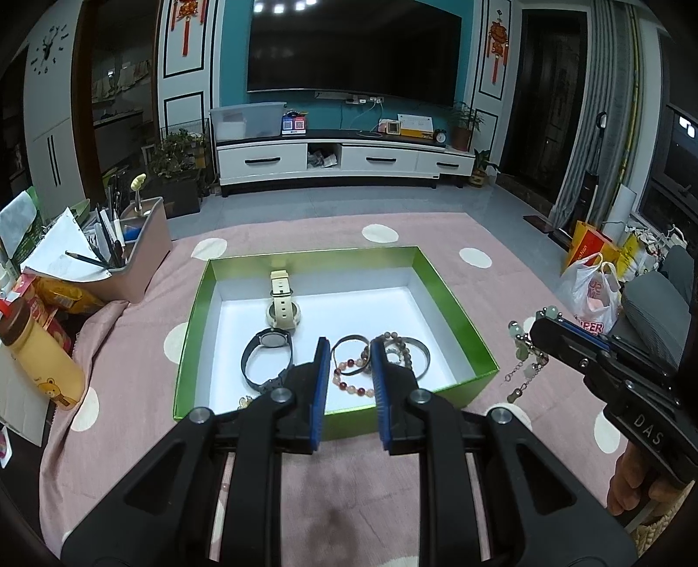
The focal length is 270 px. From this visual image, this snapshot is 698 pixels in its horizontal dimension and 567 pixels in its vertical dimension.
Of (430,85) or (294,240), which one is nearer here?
(294,240)

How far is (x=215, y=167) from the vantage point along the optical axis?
1.63 meters

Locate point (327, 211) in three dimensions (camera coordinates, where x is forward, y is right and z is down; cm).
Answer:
(158.9, -13.0, -39.3)

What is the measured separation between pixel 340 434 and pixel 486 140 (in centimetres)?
285.6

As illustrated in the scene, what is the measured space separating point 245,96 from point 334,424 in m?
2.07

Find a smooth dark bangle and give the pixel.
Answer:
[421,356]

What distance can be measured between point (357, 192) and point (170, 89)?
164.8 cm

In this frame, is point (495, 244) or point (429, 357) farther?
point (495, 244)

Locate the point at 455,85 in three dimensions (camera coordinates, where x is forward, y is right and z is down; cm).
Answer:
(175.7, 92.7, -165.9)

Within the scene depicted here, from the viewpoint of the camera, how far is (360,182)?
1.94 m

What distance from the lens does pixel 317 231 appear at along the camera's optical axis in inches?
19.58

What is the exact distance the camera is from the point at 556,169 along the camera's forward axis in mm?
2075

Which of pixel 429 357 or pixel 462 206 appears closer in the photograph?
pixel 429 357

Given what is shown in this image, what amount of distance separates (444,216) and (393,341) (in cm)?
42.1

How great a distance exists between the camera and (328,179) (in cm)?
185.8

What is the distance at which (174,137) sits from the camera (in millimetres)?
1351

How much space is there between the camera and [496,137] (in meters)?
2.20

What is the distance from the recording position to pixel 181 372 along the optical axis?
7.09 inches
